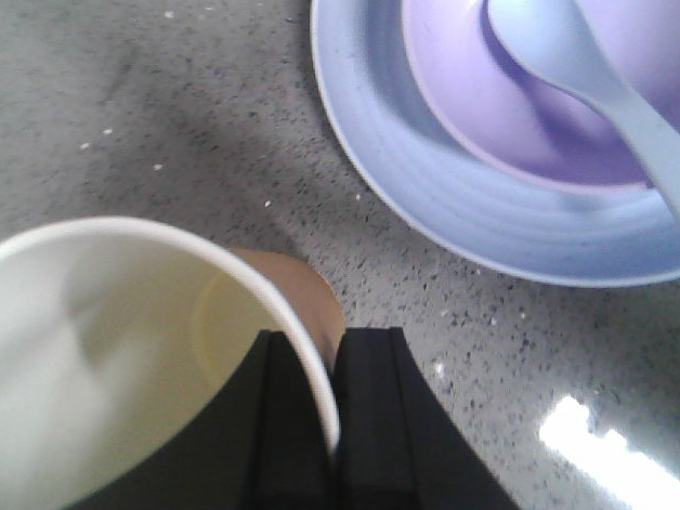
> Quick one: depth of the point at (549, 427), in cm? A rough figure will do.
approximately 24 centimetres
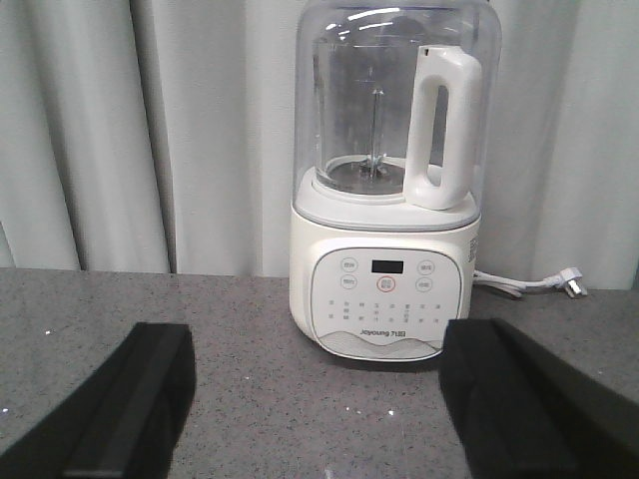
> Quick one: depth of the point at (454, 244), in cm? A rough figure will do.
approximately 47 centimetres
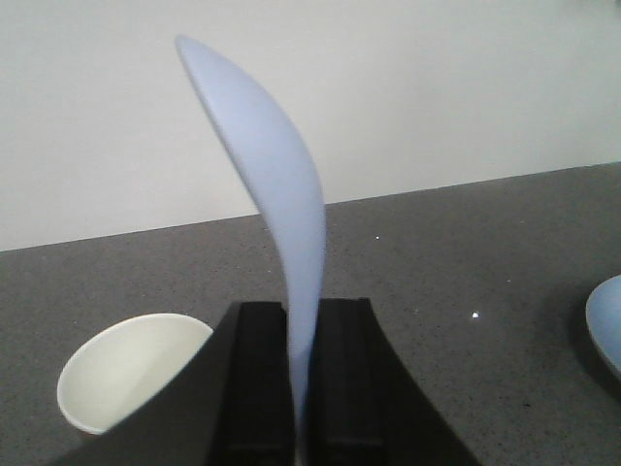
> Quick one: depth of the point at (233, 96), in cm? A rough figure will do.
approximately 9 centimetres
